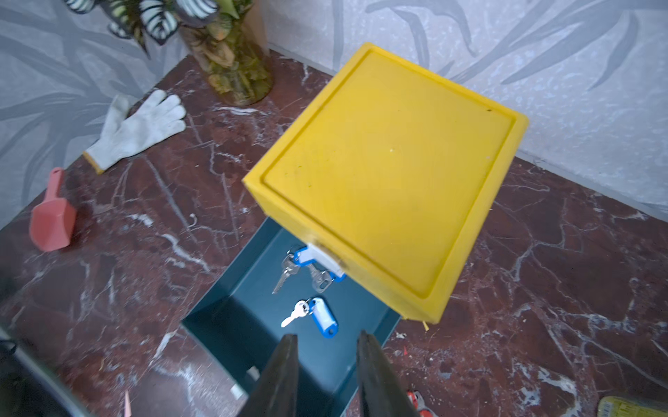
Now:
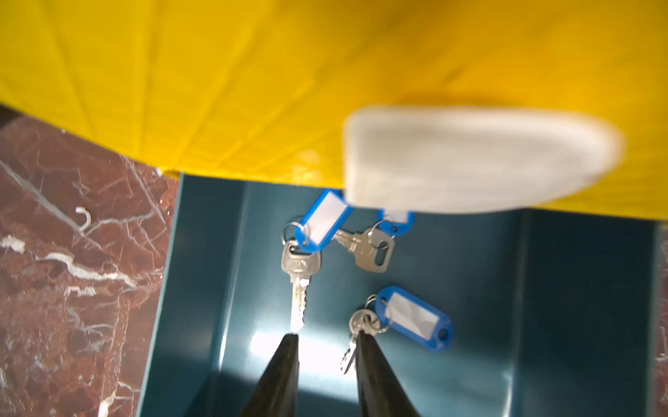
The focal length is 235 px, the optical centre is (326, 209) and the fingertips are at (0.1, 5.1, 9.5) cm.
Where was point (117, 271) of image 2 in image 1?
[201, 259]
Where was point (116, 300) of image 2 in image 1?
[195, 275]
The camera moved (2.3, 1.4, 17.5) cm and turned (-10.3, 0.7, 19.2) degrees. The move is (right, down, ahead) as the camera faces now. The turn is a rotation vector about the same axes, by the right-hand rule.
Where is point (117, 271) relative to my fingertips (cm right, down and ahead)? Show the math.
Match in image 1: (201, 259)
Lens distortion: small
Corrected for the turn = (201, 259) rotated by (10.3, -0.7, -19.2) degrees = (218, 254)
Parallax in x = 218 - 117 = 101 px
Pixels from centre = 218 - 326 = -108 px
Depth = (focal length · move right - pixels from centre · move ahead) / parallax = (235 · 2.3 - (-108) · 17.5) / 101 = (540.5 - (-1890)) / 101 = 2430.5 / 101 = 24.1 cm
Right of the camera ≈ -21.4 cm
Down from the camera ≈ 6.0 cm
Offset = (right, down, depth) - fingertips = (-21.4, 6.0, 24.1) - (0.1, 5.1, 9.5) = (-21.5, 0.9, 14.6) cm
Between the fingers? no
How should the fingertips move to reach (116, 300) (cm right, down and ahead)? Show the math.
Match in image 1: (195, 275)
Lens distortion: small
Corrected for the turn = (195, 275) rotated by (10.3, -0.7, -19.2) degrees = (219, 270)
Parallax in x = 219 - 116 = 103 px
Pixels from centre = 219 - 326 = -107 px
Depth = (focal length · move right - pixels from centre · move ahead) / parallax = (235 · 2.3 - (-107) · 17.5) / 103 = (540.5 - (-1872.5)) / 103 = 2413 / 103 = 23.4 cm
Right of the camera ≈ -20.9 cm
Down from the camera ≈ 8.4 cm
Offset = (right, down, depth) - fingertips = (-20.9, 8.4, 23.4) - (0.1, 5.1, 9.5) = (-21.0, 3.3, 13.9) cm
Between the fingers? no
